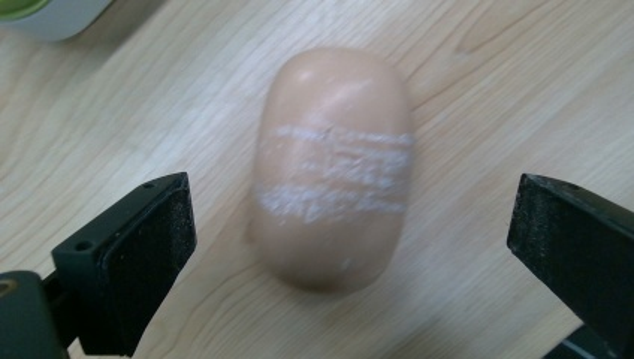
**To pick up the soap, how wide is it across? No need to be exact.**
5 centimetres.

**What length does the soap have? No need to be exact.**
9 centimetres.

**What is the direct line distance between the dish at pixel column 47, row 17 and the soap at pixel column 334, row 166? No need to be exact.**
11 centimetres.

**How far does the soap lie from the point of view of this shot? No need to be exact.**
11 centimetres.

